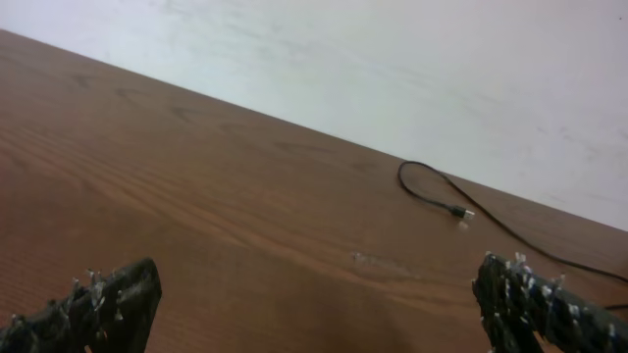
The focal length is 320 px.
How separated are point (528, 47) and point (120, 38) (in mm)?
738

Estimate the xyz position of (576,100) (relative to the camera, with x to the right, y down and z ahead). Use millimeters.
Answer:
(432, -121, 513)

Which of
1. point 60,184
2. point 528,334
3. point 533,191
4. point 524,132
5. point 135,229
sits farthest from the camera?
point 533,191

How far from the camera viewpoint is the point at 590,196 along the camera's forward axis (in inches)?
22.77

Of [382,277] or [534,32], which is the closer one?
[382,277]

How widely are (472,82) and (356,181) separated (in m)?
0.26

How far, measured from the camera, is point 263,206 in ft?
1.29

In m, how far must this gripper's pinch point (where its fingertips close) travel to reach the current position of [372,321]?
0.23

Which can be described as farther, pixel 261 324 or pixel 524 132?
pixel 524 132

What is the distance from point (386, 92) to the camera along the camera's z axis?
22.42 inches

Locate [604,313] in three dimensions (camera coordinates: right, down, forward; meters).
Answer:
(0.057, 0.027, 0.061)

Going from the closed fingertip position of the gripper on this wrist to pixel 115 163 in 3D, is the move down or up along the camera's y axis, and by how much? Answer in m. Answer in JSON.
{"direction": "up", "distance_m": 0.049}

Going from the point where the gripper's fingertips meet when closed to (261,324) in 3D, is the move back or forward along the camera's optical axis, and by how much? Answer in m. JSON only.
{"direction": "forward", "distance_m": 0.168}

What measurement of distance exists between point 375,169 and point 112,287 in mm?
505

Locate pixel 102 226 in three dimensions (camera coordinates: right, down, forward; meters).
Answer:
(-0.202, 0.051, 0.306)

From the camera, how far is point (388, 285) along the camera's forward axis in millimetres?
332

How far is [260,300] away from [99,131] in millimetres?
345

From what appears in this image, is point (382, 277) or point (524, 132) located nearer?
point (382, 277)

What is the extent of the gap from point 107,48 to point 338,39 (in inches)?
18.69

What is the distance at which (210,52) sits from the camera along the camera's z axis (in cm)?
60.4

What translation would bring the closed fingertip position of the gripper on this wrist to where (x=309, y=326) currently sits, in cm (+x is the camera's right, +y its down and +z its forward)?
(-0.1, 9.5, 17.7)

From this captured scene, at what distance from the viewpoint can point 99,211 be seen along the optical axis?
0.32 m

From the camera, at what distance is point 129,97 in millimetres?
555

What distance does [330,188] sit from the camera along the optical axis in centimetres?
46.3

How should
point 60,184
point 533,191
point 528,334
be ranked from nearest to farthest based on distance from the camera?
1. point 528,334
2. point 60,184
3. point 533,191

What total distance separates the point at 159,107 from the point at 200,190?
0.808ft

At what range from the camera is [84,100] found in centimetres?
50.9
